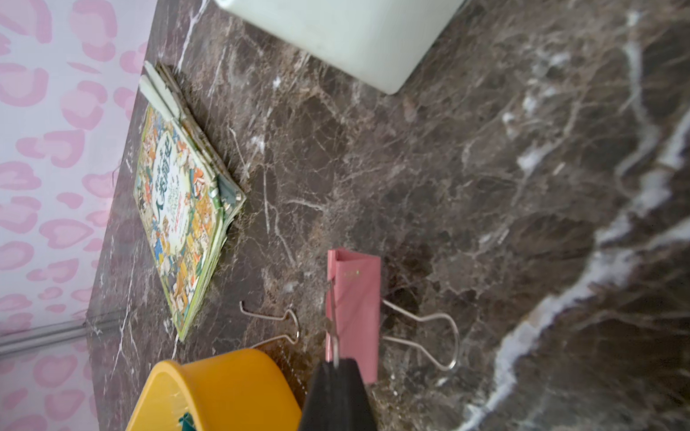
- sensor-to-pixel (x=552, y=315) distance: 11.1 cm
- the lone clip at pixel (x=353, y=304) depth estimate: 12.8 cm
- camera depth of pixel (x=567, y=92): 10.7 cm
